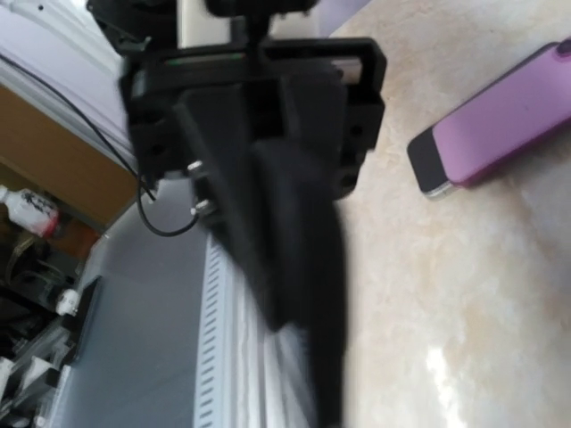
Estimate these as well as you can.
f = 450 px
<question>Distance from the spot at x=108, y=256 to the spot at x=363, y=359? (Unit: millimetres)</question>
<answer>644</answer>
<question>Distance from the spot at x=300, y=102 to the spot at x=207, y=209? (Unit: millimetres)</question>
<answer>55</answer>
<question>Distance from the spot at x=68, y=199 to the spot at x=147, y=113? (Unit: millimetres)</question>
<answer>1606</answer>
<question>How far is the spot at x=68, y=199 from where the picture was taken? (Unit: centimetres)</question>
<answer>158.2</answer>
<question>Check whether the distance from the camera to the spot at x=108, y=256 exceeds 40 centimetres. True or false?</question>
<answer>True</answer>
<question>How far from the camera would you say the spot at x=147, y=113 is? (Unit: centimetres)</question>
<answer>15.5</answer>
